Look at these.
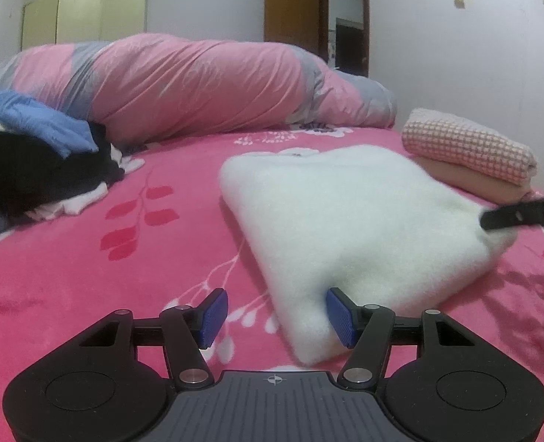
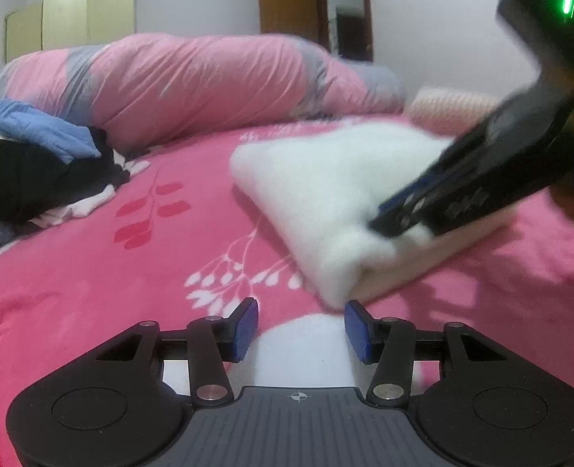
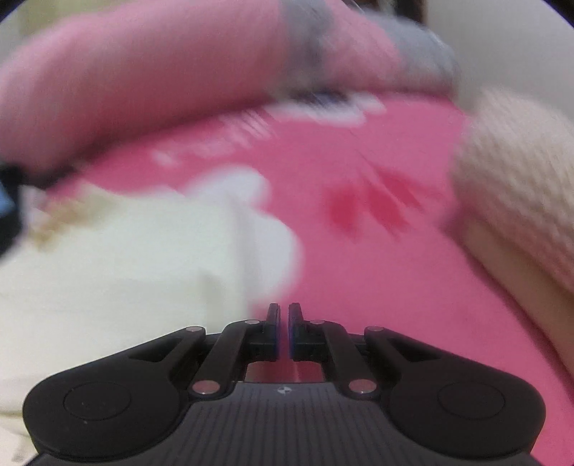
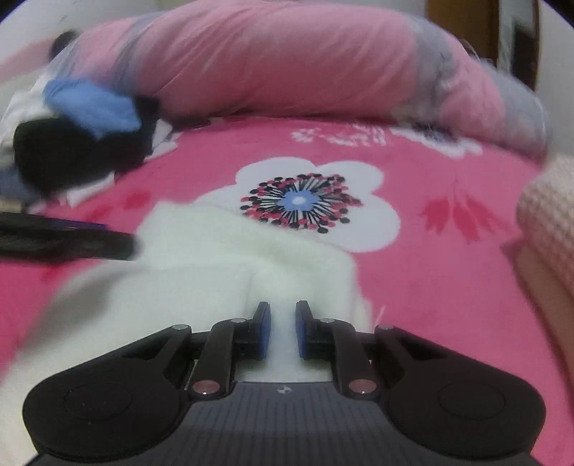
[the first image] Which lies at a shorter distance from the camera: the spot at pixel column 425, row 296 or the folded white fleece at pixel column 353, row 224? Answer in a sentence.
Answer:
The closer one is the spot at pixel column 425, row 296.
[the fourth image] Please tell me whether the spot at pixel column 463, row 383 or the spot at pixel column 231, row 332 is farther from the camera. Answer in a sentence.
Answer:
The spot at pixel column 231, row 332 is more distant.
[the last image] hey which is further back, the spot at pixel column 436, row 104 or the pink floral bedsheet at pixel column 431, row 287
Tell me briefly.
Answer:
The spot at pixel column 436, row 104, by depth.
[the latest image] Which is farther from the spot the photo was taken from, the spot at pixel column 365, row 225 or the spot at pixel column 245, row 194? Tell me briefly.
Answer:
Probably the spot at pixel column 245, row 194.
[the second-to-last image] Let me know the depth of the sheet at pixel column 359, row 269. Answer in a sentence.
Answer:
The sheet at pixel column 359, row 269 sits about 7.5 inches away.
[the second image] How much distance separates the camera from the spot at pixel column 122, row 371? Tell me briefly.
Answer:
About 2.5 inches.
